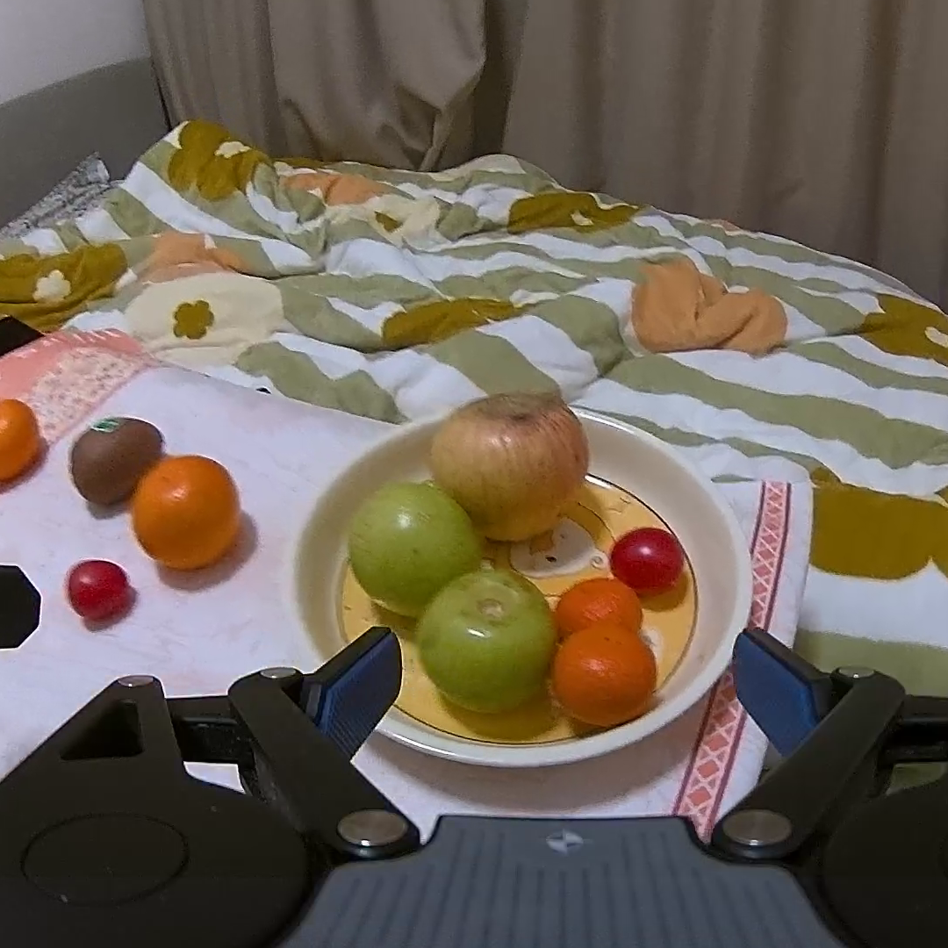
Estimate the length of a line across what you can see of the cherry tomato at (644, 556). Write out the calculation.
Real span ≈ 3.3 cm
Edges: (620, 536), (678, 583)
Span in pixels = √((678 − 620)² + (583 − 536)²) = 75 px
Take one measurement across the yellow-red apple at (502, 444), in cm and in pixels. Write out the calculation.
Real span ≈ 6.7 cm
Edges: (467, 404), (565, 516)
Span in pixels = √((565 − 467)² + (516 − 404)²) = 149 px
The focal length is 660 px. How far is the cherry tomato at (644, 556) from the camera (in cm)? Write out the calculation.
Depth = focal length × real span / span in pixels = 660 × 3.3 / 75 = 29.0 cm
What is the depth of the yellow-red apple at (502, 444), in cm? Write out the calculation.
Depth = focal length × real span / span in pixels = 660 × 6.7 / 149 = 29.7 cm
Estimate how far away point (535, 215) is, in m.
1.126
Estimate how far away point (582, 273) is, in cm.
95.0
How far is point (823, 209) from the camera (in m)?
1.225
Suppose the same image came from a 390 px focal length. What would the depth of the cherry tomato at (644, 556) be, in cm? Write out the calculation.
Depth = focal length × real span / span in pixels = 390 × 3.3 / 75 = 17.2 cm
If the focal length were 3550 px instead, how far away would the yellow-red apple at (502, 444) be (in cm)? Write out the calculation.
Depth = focal length × real span / span in pixels = 3550 × 6.7 / 149 = 159.6 cm
